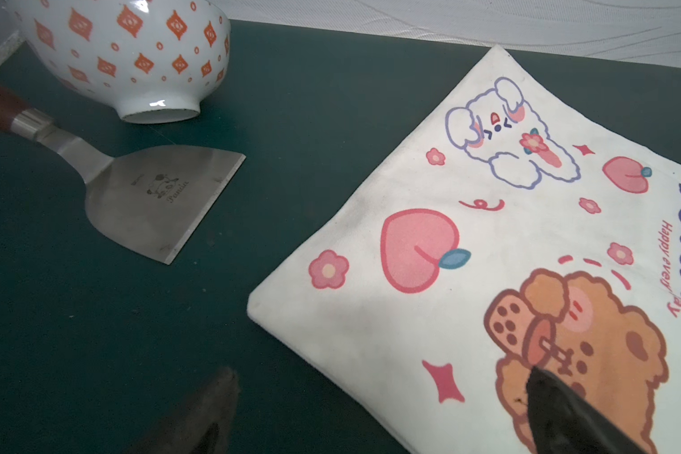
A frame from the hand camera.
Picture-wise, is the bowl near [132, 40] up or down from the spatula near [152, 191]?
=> up
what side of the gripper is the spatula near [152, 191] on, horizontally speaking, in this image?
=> left
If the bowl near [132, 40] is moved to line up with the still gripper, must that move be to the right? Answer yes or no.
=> yes
